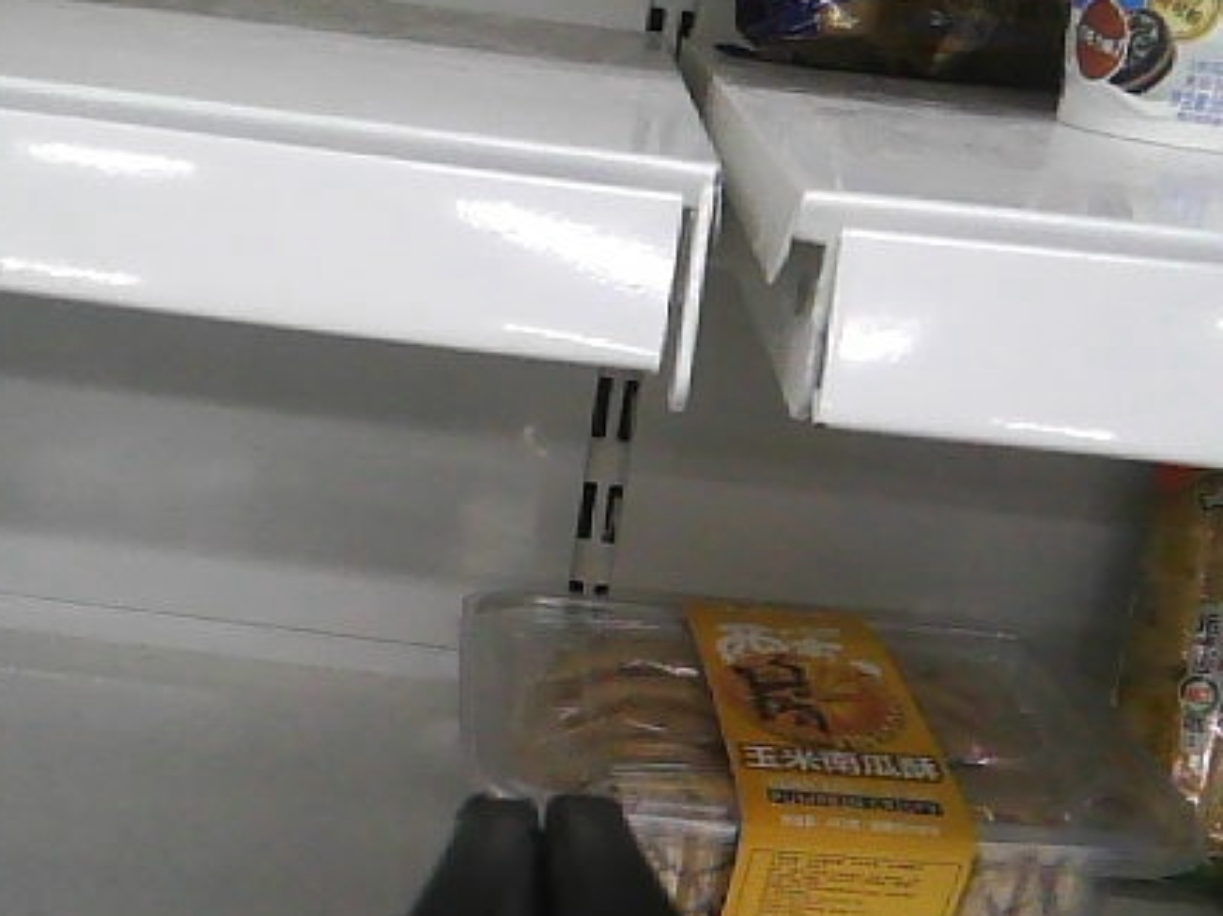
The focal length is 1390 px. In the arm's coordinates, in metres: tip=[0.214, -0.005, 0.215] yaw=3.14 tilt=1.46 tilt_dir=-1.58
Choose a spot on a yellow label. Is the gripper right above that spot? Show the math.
Yellow label: at (829, 796)
Where the gripper would land: below the image
Error right in the image ≈ 0.111 m
Error up in the image ≈ 0.255 m
Image right, in the arm's axes = (cos(yaw), sin(yaw)) = (cos(3.14), sin(3.14)) = (-1.000, 0.002)
Image up, in the arm's axes = (-sin(yaw), cos(yaw)) = (-0.002, -1.000)
Move = error right · image right + error up · image up = 0.111 · (-1.000, 0.002) + 0.255 · (-0.002, -1.000) = (-0.112, -0.255) m
Goal = tip + move = (0.214, -0.005) + (-0.112, -0.255) = (0.102, -0.260) m
Length of the move = √((-0.112)² + (-0.255)²) = 0.279 m
Lined up (within 0.02 m)? 0.279 ≥ 0.02, so no
